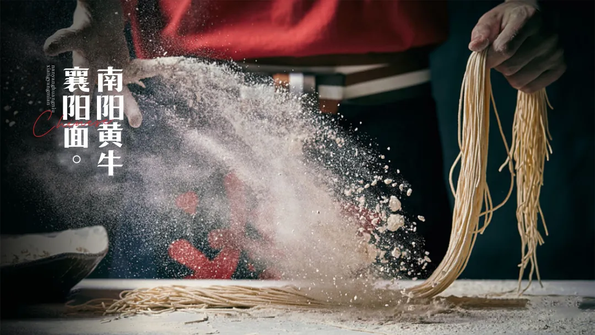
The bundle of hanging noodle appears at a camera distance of 0.941 meters.
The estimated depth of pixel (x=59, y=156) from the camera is 0.989 meters.
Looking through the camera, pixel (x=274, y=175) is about 0.991 meters away.
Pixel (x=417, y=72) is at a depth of 1.065 meters.
